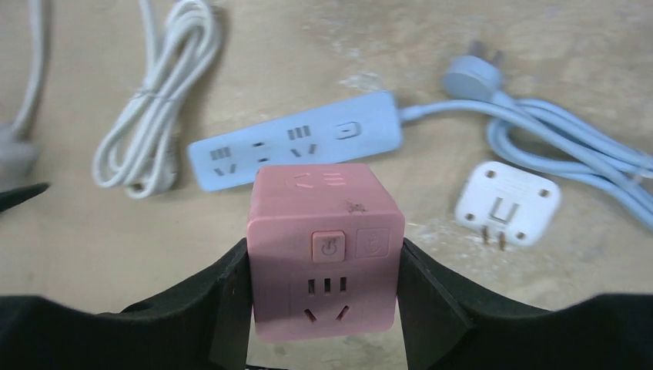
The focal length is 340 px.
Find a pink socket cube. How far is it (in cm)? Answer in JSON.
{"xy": [325, 225], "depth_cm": 11.5}
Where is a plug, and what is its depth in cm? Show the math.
Pixel: (472, 81)
Edges: (449, 68), (502, 73)
Apparent span = sqrt((502 - 449)**2 + (73 - 68)**2) = 53 px
True span ~ 3.3 cm
Depth = focal length * true span / apparent span = 340 * 3.3 / 53 = 21.2 cm
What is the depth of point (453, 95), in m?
0.241
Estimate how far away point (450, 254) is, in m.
0.283
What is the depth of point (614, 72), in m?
0.227
